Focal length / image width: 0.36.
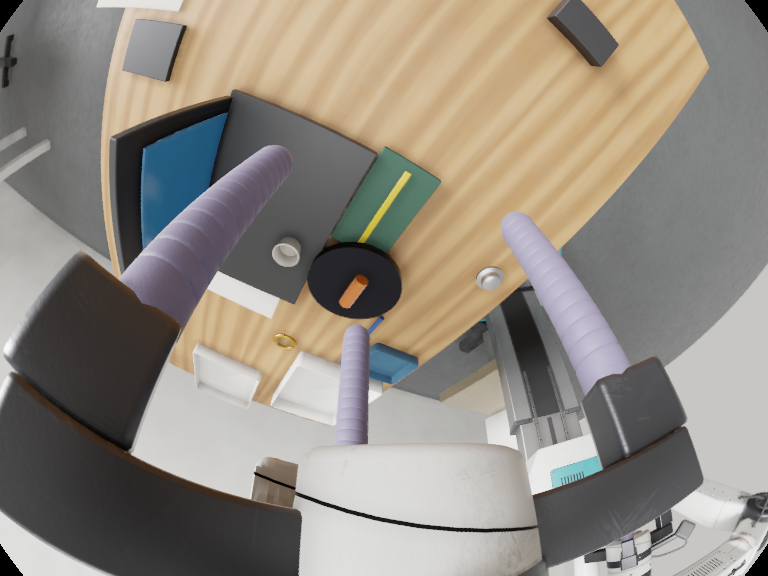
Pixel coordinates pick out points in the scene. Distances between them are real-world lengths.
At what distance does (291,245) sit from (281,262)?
0.044 m

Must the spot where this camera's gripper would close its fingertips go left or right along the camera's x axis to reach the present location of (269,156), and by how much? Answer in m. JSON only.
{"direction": "left", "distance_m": 0.041}

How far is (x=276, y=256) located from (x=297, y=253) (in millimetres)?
44

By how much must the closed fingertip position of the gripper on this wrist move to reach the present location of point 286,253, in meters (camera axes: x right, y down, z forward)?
(-0.173, -0.039, 0.330)

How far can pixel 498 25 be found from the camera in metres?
0.227

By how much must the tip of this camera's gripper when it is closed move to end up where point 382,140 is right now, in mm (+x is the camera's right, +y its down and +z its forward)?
(-3, -189, 220)

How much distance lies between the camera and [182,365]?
88.0 cm

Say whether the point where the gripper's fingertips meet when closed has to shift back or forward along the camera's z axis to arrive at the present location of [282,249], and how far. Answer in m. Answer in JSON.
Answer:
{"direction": "forward", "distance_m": 0.325}

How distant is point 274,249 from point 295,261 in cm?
4.2

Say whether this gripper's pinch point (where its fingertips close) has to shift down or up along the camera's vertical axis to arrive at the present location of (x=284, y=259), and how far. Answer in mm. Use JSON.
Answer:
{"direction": "up", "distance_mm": 28}

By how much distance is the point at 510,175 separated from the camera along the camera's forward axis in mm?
379

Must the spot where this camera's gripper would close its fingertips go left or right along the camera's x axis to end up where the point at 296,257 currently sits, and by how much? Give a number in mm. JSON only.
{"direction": "left", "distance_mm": 152}

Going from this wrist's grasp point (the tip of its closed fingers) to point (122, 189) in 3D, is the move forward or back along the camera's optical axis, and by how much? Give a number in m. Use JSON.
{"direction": "forward", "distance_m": 0.029}

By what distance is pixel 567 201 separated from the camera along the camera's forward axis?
1.295ft

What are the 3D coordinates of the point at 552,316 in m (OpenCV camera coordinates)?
(0.057, 0.010, 0.082)

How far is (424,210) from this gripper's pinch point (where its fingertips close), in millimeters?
318

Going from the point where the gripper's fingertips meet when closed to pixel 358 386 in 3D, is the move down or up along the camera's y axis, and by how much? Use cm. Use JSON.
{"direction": "down", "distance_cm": 7.4}

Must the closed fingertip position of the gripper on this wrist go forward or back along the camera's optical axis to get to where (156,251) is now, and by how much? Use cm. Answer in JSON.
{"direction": "back", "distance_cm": 10.0}

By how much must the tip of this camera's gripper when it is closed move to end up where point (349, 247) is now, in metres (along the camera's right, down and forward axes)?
(-0.057, -0.044, 0.309)

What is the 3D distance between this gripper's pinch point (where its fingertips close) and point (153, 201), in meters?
0.283
